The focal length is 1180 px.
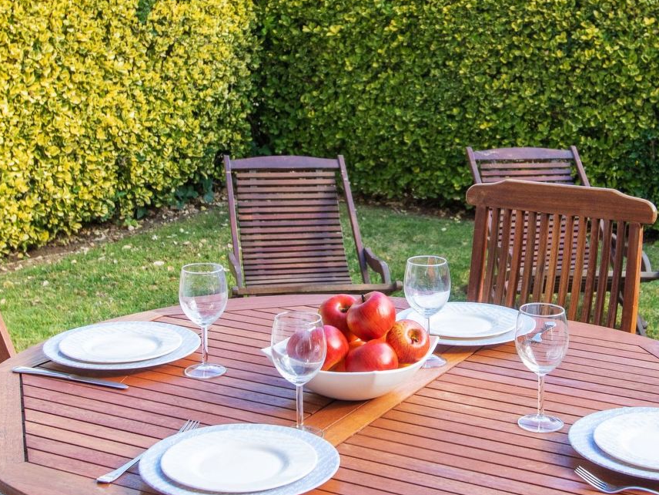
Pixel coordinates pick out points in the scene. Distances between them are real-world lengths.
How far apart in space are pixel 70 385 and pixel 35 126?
476 centimetres

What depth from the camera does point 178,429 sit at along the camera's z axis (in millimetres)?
2576

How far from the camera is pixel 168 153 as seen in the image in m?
8.40

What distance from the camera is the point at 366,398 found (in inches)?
105

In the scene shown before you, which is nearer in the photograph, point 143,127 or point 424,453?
point 424,453

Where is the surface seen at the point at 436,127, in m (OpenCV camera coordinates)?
(0.77, -0.87, 8.45)

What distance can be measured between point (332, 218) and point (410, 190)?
104 inches

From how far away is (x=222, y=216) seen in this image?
8.64m

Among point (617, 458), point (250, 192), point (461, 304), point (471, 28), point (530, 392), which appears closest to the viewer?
point (617, 458)

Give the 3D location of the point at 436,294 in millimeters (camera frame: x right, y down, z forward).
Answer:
(272, 117, 2960)

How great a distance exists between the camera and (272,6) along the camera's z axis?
8.87 metres

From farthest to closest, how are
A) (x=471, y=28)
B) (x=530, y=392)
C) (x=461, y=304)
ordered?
(x=471, y=28) → (x=461, y=304) → (x=530, y=392)

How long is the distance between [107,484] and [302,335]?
0.48 meters

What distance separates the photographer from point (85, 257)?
765 centimetres

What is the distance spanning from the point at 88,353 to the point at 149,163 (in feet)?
17.8

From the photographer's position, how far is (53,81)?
735cm

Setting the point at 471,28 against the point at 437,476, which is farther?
the point at 471,28

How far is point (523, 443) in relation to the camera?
2.48 m

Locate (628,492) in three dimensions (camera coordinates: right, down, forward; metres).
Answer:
(0.57, 0.47, 2.24)

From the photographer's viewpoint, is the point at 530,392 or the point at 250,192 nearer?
the point at 530,392

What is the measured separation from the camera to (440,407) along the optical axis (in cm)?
270

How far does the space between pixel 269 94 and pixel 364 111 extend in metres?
0.86

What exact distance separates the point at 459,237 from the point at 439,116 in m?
0.98
